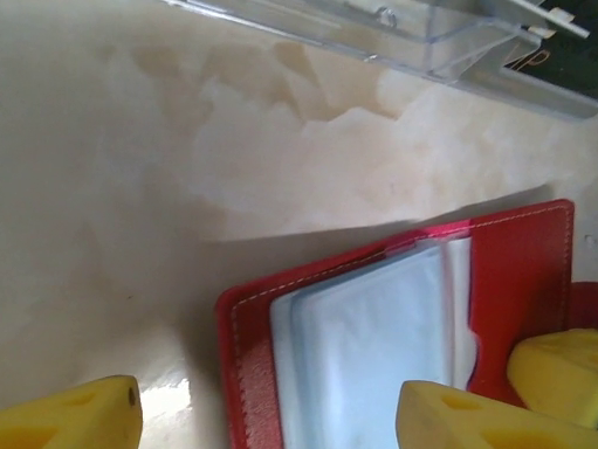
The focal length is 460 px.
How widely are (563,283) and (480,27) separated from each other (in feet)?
0.382

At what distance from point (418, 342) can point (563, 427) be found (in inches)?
2.84

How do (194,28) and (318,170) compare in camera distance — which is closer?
(194,28)

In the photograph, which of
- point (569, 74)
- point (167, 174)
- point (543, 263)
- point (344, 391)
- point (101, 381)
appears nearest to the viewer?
point (101, 381)

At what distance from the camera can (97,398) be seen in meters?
0.077

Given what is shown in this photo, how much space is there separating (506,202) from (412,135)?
0.057 m

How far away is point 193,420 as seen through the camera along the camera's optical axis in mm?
114

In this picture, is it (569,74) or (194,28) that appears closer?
(194,28)

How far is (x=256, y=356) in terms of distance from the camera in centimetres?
11.3

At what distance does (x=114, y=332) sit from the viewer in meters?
0.101

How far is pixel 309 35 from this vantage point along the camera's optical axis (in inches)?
4.84

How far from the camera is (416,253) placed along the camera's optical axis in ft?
0.466

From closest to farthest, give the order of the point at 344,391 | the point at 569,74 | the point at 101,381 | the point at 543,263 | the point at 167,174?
the point at 101,381
the point at 167,174
the point at 344,391
the point at 569,74
the point at 543,263

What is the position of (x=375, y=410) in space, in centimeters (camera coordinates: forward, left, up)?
(13.5, -2.2, -5.5)

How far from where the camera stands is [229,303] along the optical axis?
0.109m

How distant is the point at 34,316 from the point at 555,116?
0.649 ft

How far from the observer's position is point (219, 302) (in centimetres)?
11.0

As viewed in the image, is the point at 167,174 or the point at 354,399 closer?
the point at 167,174

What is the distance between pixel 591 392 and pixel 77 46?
178mm

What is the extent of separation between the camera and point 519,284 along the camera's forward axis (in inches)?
7.11

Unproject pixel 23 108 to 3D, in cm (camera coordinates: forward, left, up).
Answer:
(8.7, 5.4, 2.3)

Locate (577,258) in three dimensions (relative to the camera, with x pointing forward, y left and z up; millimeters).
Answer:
(216, -126, -16)

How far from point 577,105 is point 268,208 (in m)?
0.141
